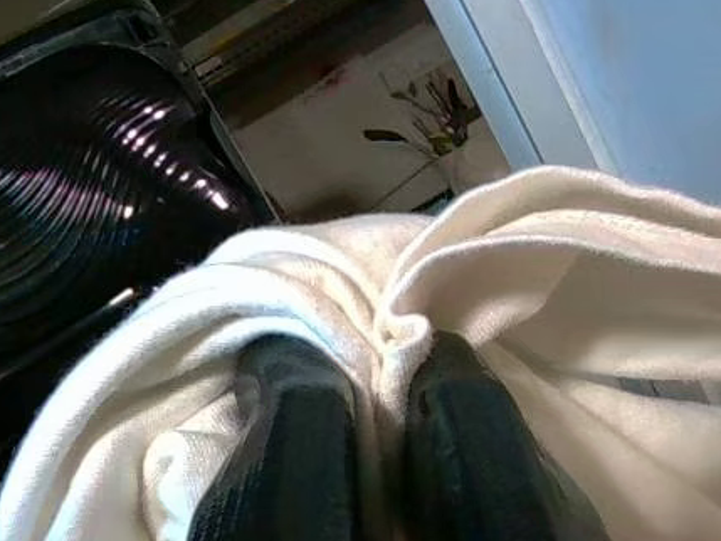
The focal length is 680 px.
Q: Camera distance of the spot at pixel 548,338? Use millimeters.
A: Roughly 112 mm
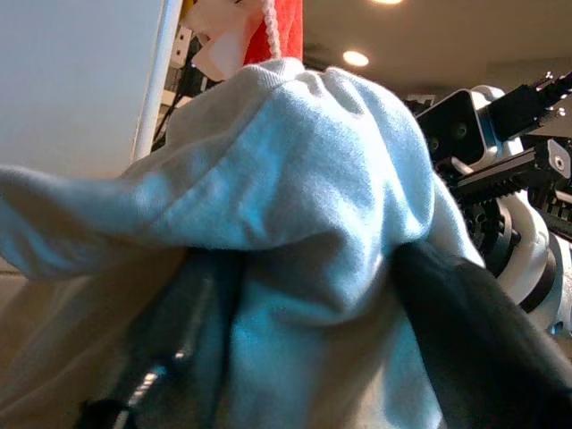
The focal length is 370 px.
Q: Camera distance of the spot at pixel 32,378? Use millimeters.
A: Roughly 96 mm
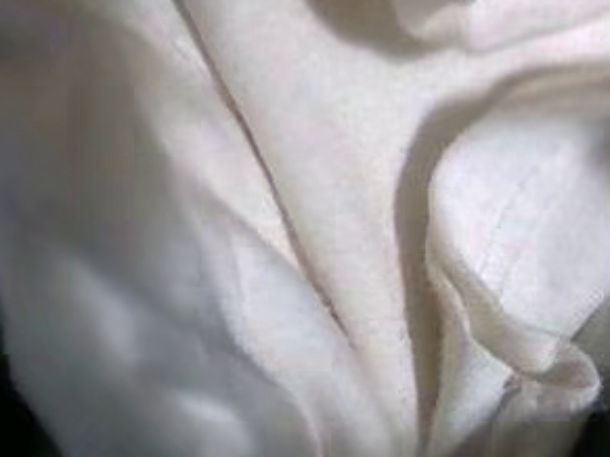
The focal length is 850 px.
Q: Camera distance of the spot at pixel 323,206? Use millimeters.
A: Roughly 79 mm
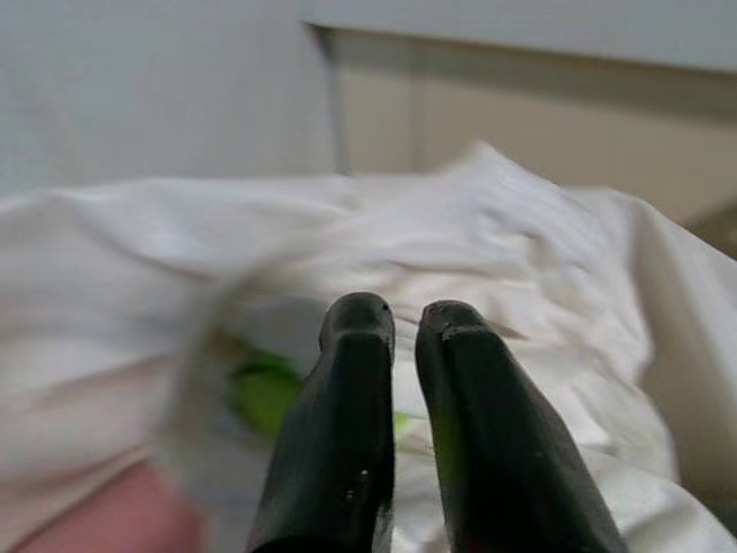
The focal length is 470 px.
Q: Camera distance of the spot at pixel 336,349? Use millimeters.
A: Roughly 74 mm
